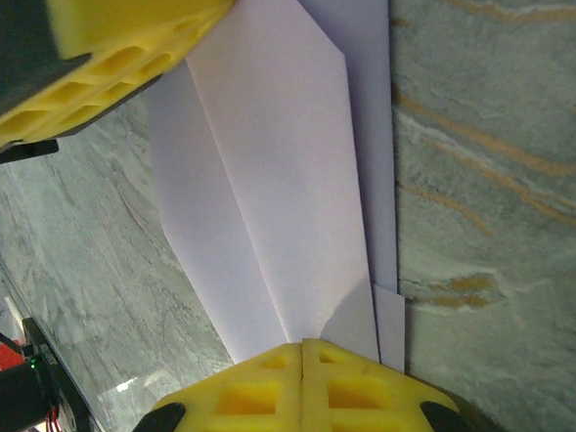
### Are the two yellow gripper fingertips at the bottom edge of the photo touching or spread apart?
Touching

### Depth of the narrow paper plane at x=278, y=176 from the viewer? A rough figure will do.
~9 cm

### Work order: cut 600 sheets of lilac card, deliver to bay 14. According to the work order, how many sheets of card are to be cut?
600 sheets

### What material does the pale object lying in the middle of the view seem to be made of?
Paper

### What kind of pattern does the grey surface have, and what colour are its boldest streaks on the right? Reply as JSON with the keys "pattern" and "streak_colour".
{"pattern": "marbled", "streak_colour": "orange-brown"}

